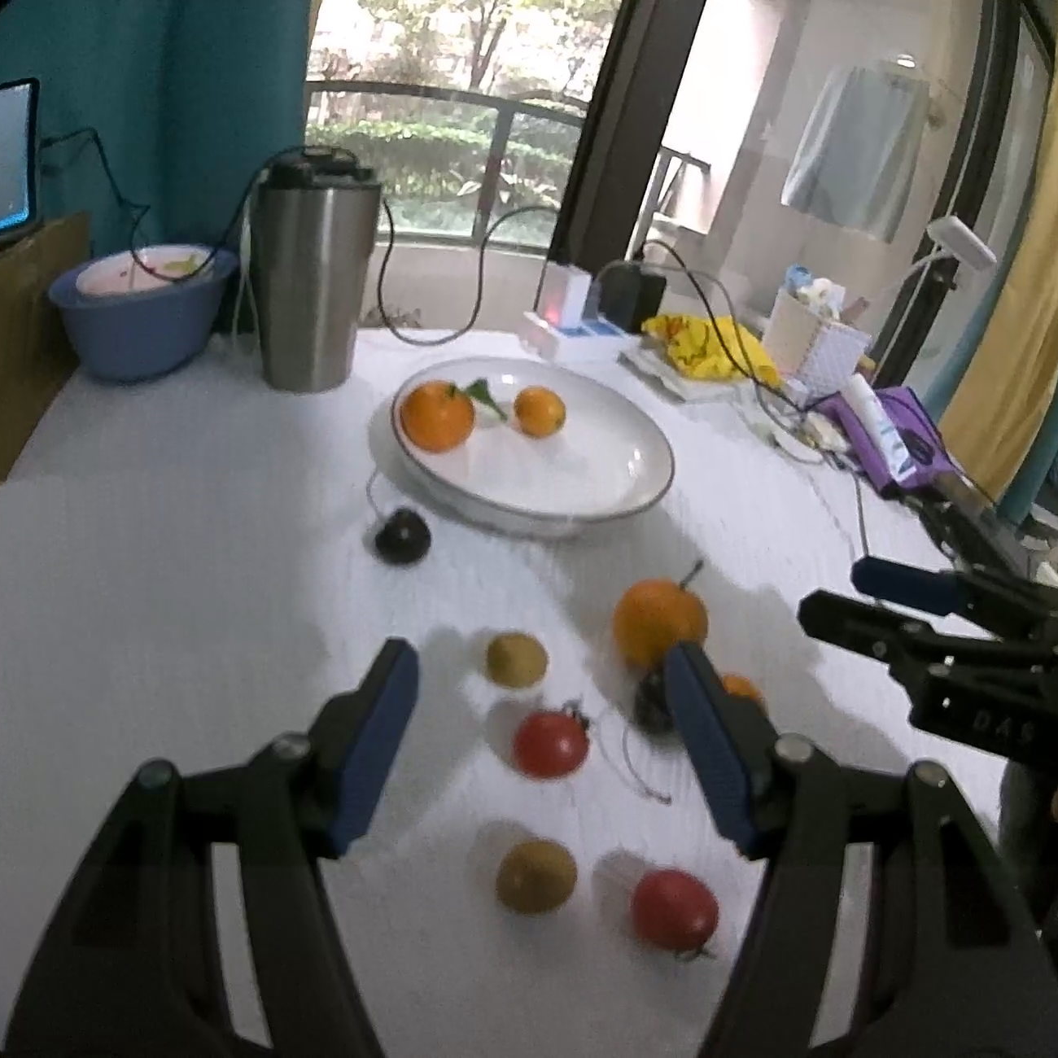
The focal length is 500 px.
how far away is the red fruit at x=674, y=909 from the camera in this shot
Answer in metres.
0.120
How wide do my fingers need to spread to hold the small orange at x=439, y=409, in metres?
0.042
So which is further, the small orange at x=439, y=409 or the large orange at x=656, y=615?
small orange
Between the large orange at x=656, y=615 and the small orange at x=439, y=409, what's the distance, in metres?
0.165
